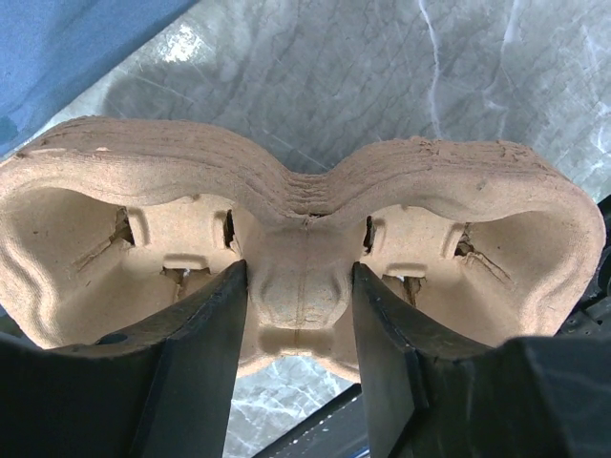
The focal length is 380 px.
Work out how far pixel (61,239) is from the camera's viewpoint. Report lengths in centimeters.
14 cm
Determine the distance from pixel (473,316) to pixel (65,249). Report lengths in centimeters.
17 cm
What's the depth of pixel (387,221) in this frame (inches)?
6 in
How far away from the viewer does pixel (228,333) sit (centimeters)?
11 cm
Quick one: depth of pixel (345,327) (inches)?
7 in
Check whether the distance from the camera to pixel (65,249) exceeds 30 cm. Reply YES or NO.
NO
